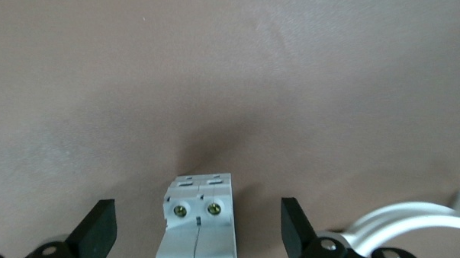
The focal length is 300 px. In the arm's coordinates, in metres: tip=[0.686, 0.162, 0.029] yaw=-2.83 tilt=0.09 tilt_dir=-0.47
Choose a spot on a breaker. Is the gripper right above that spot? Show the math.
Breaker: at (199, 226)
Spot straight below the gripper: (198, 205)
Gap right in the image ≈ 0.001 m
Gap up in the image ≈ -0.008 m
Image right, in the arm's axes = (cos(yaw), sin(yaw)) = (cos(-2.83), sin(-2.83)) = (-0.952, -0.307)
Image up, in the arm's axes = (-sin(yaw), cos(yaw)) = (0.307, -0.952)
Move = gap right × image right + gap up × image up = 0.001 × (-0.952, -0.307) + (-0.008) × (0.307, -0.952) = (-0.003, 0.007) m
Goal = tip + move = (0.686, 0.162) + (-0.003, 0.007) = (0.683, 0.169) m
Distance to move = √((-0.003)² + 0.007²) = 0.008 m
Lined up (within 0.02 m)? 0.008 < 0.02, so yes
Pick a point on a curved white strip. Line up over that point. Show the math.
Curved white strip: at (406, 222)
Spot straight below the gripper: (198, 205)
Gap right in the image ≈ 0.126 m
Gap up in the image ≈ -0.020 m
Image right, in the arm's axes = (cos(yaw), sin(yaw)) = (cos(-2.83), sin(-2.83)) = (-0.952, -0.307)
Image up, in the arm's axes = (-sin(yaw), cos(yaw)) = (0.307, -0.952)
Move = gap right × image right + gap up × image up = 0.126 × (-0.952, -0.307) + (-0.020) × (0.307, -0.952) = (-0.126, -0.020) m
Goal = tip + move = (0.686, 0.162) + (-0.126, -0.020) = (0.560, 0.142) m
Distance to move = √((-0.126)² + (-0.020)²) = 0.128 m
Lined up already (within 0.02 m)? 0.128 ≥ 0.02, so no
